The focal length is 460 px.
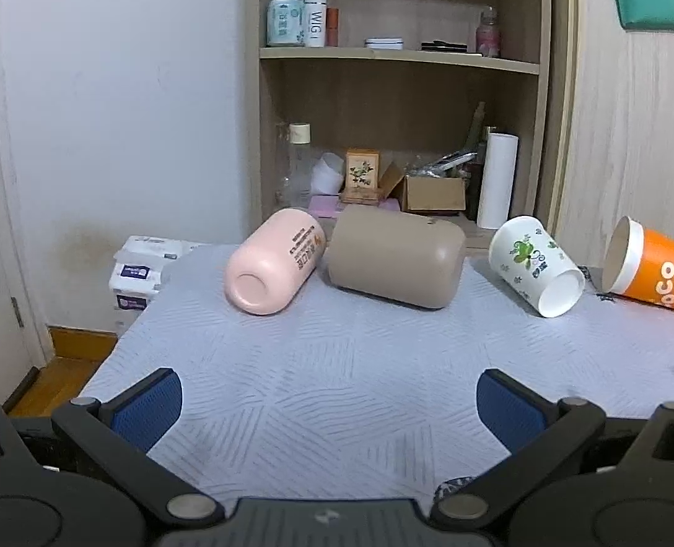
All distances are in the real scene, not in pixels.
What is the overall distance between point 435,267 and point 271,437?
189mm

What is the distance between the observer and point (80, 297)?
1.297m

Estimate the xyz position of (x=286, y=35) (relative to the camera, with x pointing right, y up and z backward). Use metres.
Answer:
(-0.079, 0.380, -0.666)

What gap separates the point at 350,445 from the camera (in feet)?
0.815

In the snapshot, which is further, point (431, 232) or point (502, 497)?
point (431, 232)

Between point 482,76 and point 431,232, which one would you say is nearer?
point 431,232

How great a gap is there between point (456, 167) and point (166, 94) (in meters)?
0.721

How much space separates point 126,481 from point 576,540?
0.226ft

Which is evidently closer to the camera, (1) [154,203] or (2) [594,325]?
(2) [594,325]

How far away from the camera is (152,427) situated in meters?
0.116

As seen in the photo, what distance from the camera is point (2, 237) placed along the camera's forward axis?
110.3 centimetres

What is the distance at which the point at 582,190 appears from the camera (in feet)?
2.197

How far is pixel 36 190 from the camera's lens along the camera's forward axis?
3.757 feet

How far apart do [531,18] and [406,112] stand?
36.3cm

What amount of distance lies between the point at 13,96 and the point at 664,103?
156.1 centimetres

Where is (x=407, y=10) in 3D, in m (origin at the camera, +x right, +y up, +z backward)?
(0.153, 0.557, -0.861)

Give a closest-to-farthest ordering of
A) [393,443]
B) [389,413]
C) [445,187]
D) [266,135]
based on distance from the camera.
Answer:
[393,443], [389,413], [266,135], [445,187]

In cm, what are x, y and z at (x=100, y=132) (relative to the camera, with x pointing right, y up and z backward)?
(-63.1, 37.6, -108.1)

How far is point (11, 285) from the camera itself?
3.800ft

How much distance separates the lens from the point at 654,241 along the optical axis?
1.236 feet

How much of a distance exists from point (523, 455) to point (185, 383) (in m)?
0.257

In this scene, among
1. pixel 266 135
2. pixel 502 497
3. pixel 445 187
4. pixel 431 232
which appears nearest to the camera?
pixel 502 497

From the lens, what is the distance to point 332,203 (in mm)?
886
